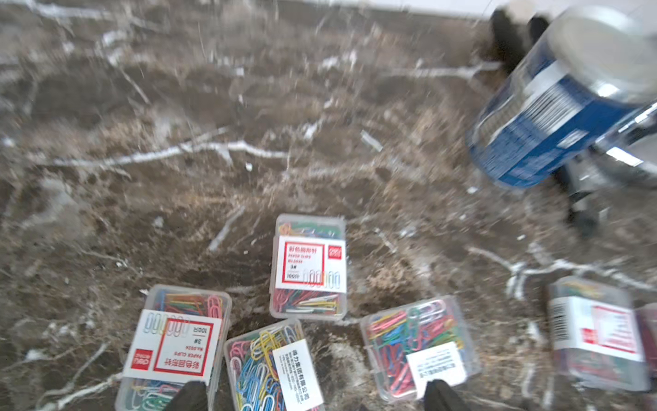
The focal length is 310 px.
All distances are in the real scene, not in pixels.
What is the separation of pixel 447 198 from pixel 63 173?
323 millimetres

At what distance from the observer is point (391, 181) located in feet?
0.95

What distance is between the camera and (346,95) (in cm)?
32.6

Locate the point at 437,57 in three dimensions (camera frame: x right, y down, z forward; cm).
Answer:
(12.6, -16.1, 37.8)

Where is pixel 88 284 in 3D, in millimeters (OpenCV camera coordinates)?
(-166, 52, 205)

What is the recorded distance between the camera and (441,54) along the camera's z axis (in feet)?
1.25

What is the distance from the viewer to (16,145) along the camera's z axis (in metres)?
0.24

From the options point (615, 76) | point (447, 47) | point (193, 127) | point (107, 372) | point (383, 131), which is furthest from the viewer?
point (447, 47)

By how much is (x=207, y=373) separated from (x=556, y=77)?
29.6 cm

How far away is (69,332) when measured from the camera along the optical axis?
0.19 meters

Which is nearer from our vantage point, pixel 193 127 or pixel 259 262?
pixel 259 262

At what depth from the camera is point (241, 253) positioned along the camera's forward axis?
23.5 centimetres

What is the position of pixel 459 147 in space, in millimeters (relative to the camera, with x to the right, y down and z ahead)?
(131, -54, 322)

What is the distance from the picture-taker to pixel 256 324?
215 millimetres

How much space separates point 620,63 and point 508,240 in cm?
13.9

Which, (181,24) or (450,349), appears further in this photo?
(181,24)

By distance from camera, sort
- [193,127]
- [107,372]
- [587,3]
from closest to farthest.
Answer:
[107,372]
[193,127]
[587,3]

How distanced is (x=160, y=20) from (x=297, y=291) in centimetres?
30.8

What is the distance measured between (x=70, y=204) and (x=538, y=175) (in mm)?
391

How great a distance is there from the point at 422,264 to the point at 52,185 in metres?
0.30

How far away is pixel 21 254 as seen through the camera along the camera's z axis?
0.20 meters

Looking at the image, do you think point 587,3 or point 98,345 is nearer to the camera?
point 98,345

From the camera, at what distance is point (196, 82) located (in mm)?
299
